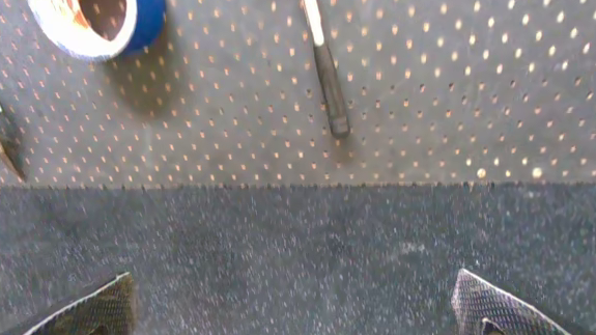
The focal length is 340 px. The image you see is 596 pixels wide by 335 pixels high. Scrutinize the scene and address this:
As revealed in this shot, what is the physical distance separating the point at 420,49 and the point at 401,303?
20.8 centimetres

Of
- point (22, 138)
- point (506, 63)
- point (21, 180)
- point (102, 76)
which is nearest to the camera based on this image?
point (506, 63)

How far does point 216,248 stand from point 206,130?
12.5cm

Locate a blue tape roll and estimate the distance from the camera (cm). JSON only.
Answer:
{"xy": [97, 12], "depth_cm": 31.5}

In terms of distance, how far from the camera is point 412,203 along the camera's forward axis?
0.332 metres

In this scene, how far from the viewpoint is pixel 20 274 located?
30.5cm

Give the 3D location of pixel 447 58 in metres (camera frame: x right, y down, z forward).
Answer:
(0.129, -0.094, 0.294)

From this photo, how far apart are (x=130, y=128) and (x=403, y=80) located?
28.7 cm

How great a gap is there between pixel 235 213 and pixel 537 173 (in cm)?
30.2

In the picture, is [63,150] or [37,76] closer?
[37,76]

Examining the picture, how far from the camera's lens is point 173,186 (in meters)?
0.397

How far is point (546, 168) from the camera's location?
0.328m

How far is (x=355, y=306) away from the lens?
24.6cm

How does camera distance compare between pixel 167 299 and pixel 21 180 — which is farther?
pixel 21 180

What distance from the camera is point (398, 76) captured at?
30.6cm

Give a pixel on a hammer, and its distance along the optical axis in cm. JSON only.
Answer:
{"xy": [321, 59], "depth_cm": 30.3}

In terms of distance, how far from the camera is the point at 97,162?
1.296 ft

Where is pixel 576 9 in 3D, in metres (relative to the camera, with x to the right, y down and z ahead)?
(0.217, -0.123, 0.266)

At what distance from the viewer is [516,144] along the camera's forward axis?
0.321 meters
